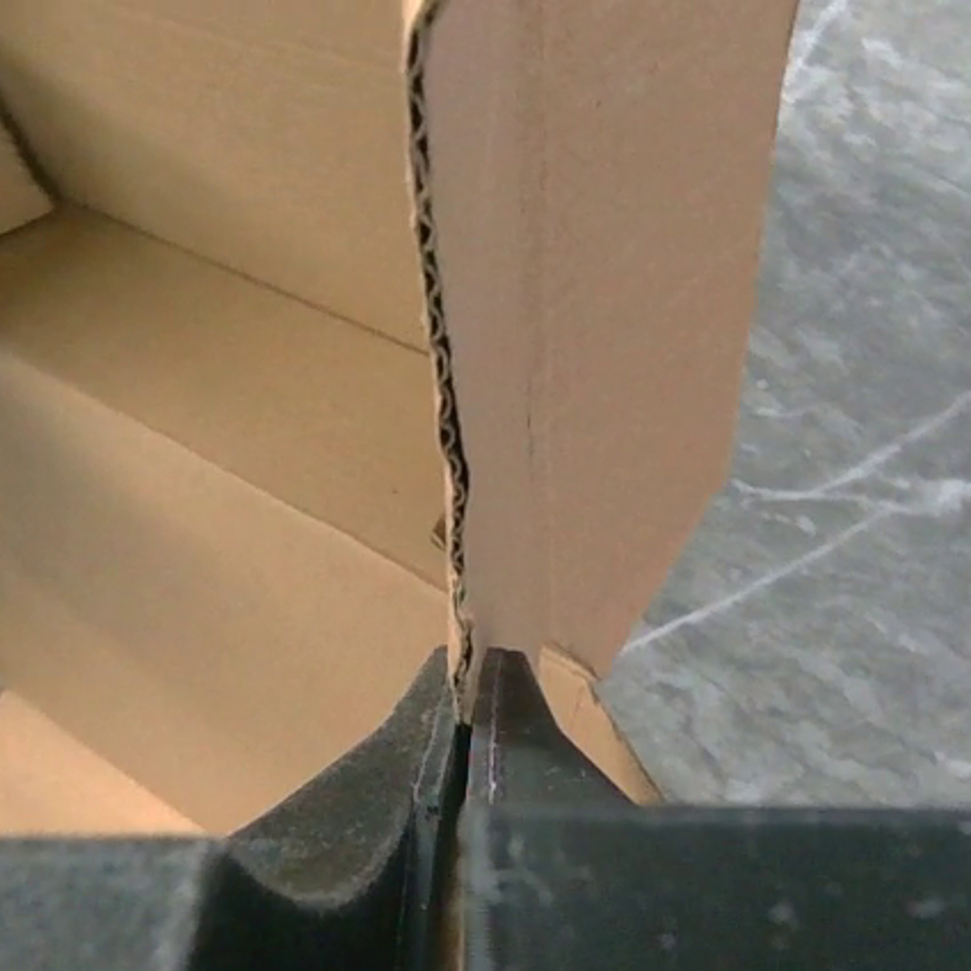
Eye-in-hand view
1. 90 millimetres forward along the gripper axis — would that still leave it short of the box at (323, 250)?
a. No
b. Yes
b
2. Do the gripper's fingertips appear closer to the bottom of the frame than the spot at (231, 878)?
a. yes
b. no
b
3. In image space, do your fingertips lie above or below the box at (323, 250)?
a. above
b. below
b
